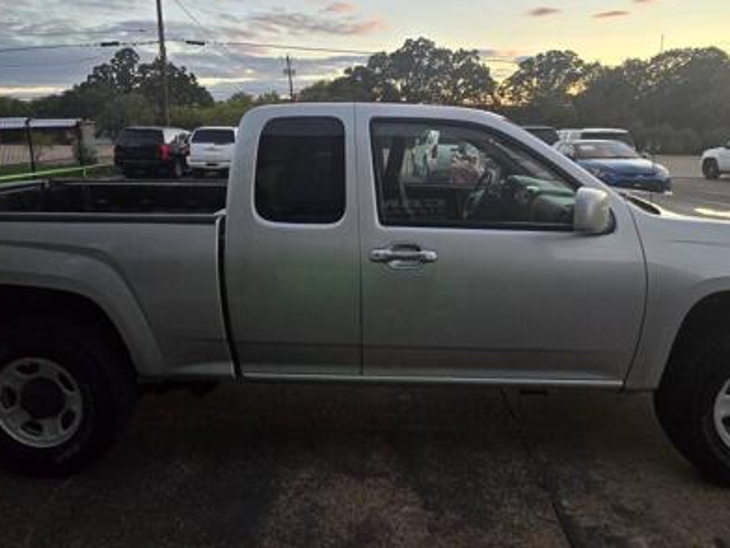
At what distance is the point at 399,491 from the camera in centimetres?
303

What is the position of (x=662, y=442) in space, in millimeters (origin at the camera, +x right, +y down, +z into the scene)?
(1662, 925, 3473)

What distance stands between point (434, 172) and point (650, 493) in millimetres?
1905

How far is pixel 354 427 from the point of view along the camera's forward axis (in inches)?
143

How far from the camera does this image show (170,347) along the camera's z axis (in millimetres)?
2977

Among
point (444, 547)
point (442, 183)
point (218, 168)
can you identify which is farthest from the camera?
point (218, 168)

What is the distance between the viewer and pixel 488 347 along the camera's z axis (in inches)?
115

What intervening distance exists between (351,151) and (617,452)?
7.16 feet

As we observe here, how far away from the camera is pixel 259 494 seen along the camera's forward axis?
3.00 m

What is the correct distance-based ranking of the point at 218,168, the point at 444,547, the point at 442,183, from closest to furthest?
the point at 444,547 → the point at 442,183 → the point at 218,168

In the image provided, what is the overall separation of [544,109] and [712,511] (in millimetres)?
62347

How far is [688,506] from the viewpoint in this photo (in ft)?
9.62

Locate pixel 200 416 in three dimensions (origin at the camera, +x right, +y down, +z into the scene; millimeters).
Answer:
(-1008, 852, 3765)

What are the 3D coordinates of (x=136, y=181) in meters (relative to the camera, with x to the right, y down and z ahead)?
(-1.64, -0.67, 4.22)

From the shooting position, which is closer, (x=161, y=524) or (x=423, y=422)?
(x=161, y=524)

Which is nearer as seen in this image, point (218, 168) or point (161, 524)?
point (161, 524)

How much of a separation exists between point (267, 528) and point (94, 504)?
0.86m

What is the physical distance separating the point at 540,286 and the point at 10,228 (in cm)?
257

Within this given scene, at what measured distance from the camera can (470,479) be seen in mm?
3120

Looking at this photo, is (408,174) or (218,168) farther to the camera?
(218,168)

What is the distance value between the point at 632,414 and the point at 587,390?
101cm

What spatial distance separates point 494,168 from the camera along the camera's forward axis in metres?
3.18

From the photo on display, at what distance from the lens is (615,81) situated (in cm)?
6540
